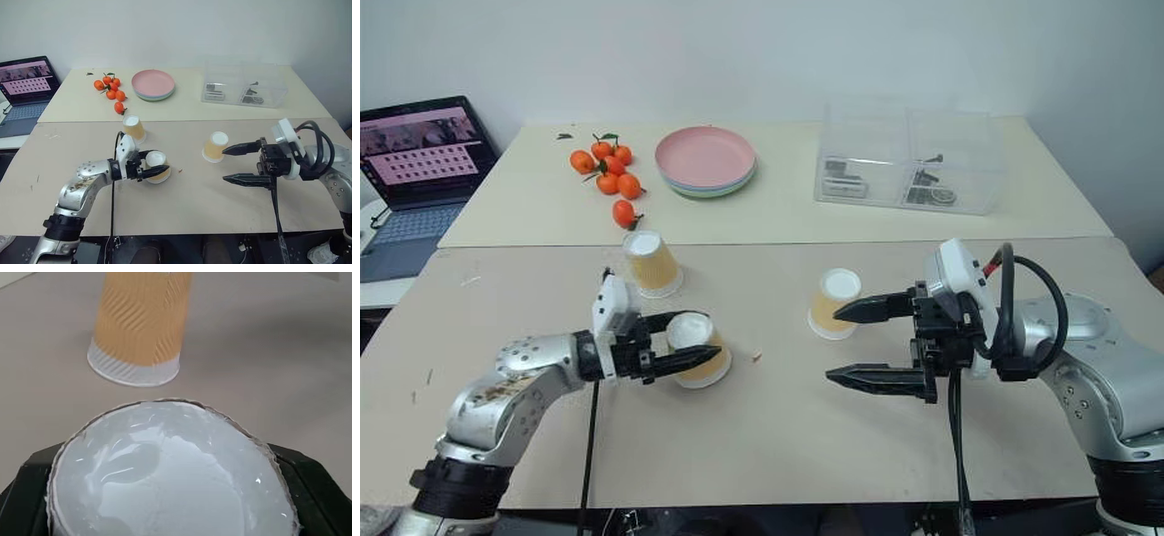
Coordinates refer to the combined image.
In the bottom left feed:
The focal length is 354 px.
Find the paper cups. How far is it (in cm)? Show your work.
Position in the image: (143, 310)
Endpoints: (98, 301), (186, 320)
Span in pixels = √((186 - 98)² + (320 - 301)²) = 90 px
Real span ≈ 6.0 cm
Depth = focal length × real span / span in pixels = 354 × 6.0 / 90 = 23.6 cm
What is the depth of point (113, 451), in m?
0.071
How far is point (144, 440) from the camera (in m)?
0.073
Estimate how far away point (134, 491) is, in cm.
6.6
